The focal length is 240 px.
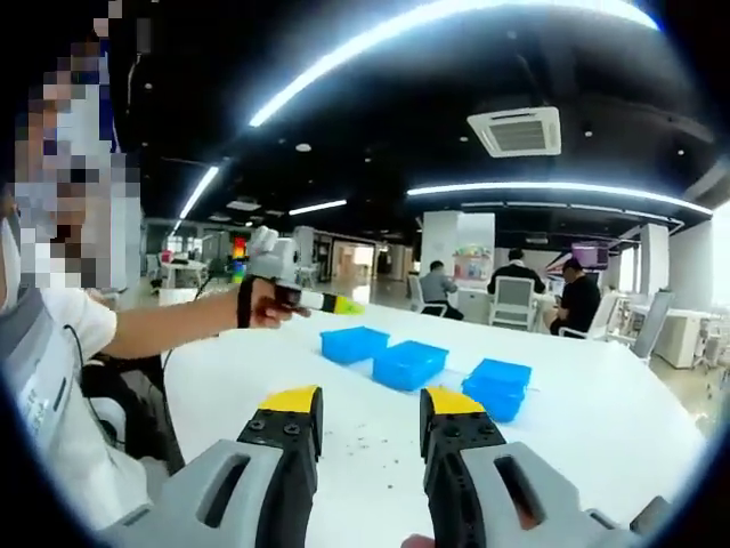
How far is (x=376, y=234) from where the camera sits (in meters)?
4.97

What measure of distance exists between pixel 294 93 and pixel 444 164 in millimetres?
2366

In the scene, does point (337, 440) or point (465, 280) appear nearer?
point (337, 440)

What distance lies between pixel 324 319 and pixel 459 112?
2.42m

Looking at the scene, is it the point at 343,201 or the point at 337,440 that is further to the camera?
the point at 343,201

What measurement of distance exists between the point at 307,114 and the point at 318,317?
2.48 m

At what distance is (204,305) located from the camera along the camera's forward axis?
0.992 feet

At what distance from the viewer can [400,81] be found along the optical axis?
1.69 meters

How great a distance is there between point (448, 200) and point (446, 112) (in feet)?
8.81

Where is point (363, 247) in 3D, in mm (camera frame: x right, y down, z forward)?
(-140, -580, 4818)

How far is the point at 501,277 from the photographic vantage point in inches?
91.64

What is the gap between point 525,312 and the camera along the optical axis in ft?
7.18

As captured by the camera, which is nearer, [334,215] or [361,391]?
[361,391]

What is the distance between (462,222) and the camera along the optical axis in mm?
4148

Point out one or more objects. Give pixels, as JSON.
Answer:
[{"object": "white table", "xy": [594, 412]}]

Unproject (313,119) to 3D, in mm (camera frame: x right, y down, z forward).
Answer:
(-689, -1889, 2407)

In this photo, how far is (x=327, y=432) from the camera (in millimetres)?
301

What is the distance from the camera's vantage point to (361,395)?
0.42 metres
